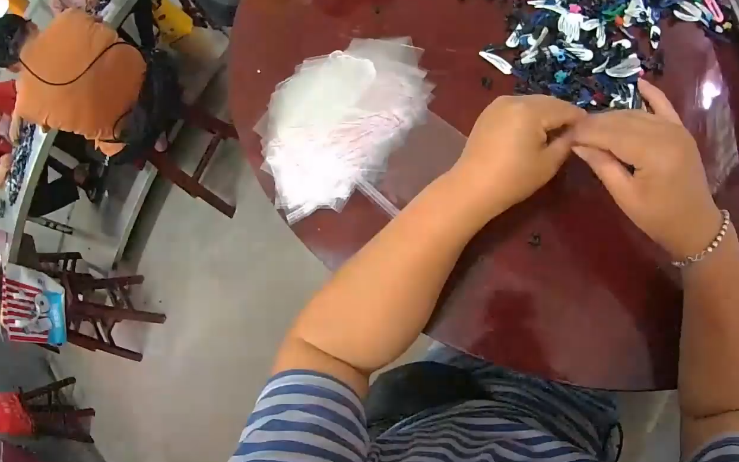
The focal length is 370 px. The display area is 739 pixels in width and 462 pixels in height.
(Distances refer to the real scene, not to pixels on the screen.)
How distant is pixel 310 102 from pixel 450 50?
184 mm

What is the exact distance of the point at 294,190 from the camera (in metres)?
0.410

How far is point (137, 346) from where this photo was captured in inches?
60.72

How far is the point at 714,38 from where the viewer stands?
0.910 ft

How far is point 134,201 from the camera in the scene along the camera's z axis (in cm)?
159.1

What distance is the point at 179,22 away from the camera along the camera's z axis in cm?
181.9

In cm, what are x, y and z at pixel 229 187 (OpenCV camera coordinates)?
(-62.6, -18.0, 153.7)

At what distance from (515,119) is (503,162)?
0.033 m

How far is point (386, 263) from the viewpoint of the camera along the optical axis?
287mm

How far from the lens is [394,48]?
0.420 metres

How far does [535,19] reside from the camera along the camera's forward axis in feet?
1.191

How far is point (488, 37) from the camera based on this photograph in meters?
0.384

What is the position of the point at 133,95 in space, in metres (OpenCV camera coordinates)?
(-0.747, -0.383, 0.895)

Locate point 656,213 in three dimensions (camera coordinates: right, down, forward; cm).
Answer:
(18.1, -0.7, 18.0)

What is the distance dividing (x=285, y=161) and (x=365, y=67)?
150mm
